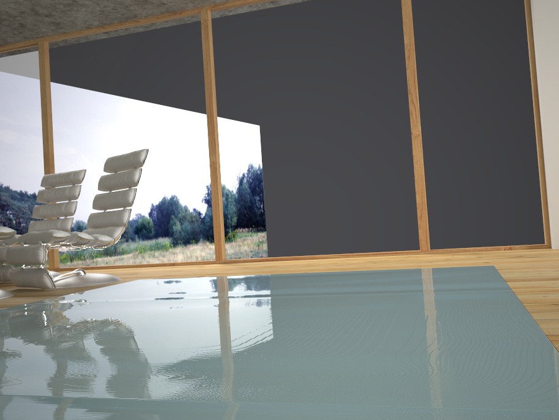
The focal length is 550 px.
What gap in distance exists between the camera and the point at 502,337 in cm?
142

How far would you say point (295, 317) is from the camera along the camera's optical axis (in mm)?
1938

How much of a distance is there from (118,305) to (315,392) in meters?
1.76

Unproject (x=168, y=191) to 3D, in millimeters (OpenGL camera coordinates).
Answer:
(-1079, 178, -5367)

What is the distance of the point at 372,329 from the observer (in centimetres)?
164

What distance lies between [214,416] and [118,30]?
5.28m

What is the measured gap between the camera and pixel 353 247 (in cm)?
481

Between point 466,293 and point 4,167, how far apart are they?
2040cm

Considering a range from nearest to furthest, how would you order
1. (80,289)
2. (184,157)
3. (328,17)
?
(80,289) → (328,17) → (184,157)

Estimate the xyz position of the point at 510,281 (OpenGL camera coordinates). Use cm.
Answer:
(106, -33, -250)

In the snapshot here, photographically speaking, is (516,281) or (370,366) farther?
(516,281)

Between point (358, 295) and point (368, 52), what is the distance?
2989 millimetres

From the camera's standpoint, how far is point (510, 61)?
442 cm

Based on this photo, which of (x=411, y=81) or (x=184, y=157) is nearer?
(x=411, y=81)

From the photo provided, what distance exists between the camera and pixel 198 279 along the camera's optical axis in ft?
12.0

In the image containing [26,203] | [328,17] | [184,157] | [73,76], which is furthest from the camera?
[26,203]

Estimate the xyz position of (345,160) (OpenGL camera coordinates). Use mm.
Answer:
(581, 436, -4837)

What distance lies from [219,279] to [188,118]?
7.26 ft

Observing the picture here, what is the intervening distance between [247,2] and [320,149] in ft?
5.12

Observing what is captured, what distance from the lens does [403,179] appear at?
468cm

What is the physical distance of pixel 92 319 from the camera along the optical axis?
2227 millimetres

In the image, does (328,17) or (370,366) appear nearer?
(370,366)

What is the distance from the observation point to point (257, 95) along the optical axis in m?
5.09
